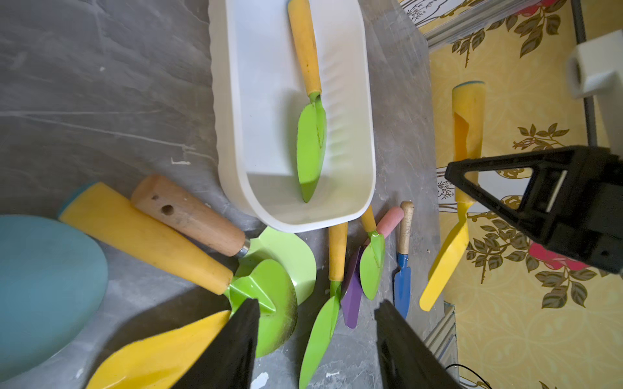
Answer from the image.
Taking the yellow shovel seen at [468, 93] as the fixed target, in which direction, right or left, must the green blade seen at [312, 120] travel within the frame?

right

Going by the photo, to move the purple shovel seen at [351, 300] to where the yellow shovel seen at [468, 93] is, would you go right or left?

right

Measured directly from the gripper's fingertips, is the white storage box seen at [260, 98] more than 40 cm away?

no

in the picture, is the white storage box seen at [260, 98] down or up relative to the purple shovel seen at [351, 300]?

up

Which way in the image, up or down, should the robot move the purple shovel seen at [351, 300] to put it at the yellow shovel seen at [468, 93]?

up

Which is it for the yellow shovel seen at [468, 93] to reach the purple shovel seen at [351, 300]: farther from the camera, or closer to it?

farther

